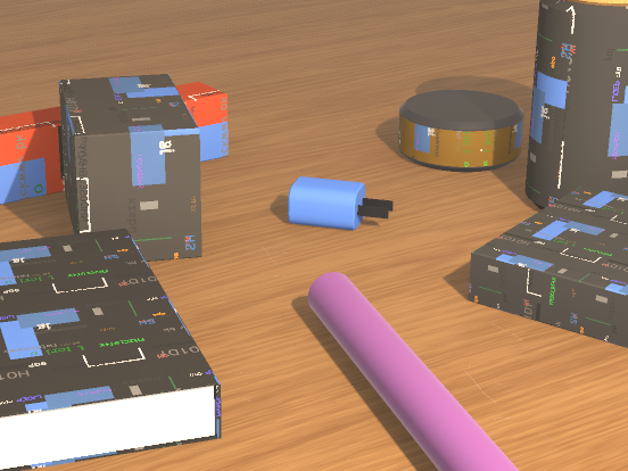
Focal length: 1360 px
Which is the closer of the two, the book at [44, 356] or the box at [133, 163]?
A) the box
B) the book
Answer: B
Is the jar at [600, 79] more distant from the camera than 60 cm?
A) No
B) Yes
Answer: B
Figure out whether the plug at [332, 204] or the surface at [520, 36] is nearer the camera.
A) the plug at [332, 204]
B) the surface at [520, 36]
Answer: A
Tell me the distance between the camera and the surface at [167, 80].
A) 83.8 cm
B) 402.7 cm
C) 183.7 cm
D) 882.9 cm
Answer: A
